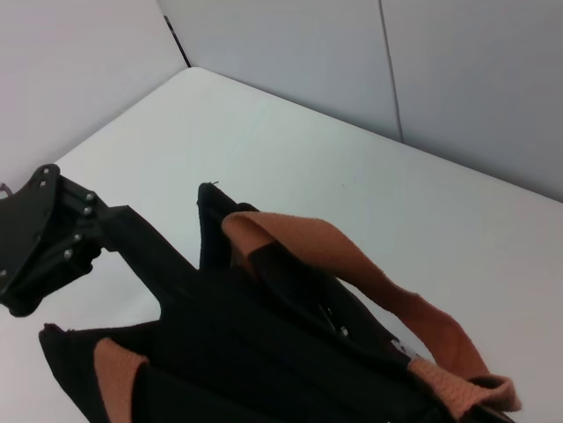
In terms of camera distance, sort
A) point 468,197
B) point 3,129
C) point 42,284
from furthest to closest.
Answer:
point 3,129
point 468,197
point 42,284

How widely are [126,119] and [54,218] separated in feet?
1.84

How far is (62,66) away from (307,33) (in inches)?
14.16

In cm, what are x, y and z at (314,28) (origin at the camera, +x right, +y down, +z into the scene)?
(2.8, -19.4, 56.4)

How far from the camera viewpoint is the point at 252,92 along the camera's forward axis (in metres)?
0.73

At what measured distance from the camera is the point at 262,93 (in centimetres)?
72.4

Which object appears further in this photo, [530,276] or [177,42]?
[177,42]

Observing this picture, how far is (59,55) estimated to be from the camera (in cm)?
72.2

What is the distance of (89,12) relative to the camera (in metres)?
0.73

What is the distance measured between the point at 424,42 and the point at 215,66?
405 mm

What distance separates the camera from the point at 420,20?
1.477 feet

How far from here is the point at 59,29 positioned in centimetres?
71.0

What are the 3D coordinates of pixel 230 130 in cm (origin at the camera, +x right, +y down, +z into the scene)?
(-7.4, -10.5, 68.6)

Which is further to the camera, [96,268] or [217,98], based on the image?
[217,98]

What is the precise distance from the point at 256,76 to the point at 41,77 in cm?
28.5

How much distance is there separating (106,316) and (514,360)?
37.3 cm

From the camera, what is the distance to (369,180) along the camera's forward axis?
21.81 inches

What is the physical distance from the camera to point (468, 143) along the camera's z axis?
20.36 inches

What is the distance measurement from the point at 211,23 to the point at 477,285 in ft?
1.60

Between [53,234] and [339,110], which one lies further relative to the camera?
[339,110]

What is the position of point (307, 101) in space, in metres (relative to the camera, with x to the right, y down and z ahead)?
(0.025, -0.141, 0.676)

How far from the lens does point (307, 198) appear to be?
1.838ft

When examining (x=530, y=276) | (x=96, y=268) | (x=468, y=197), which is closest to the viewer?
(x=530, y=276)
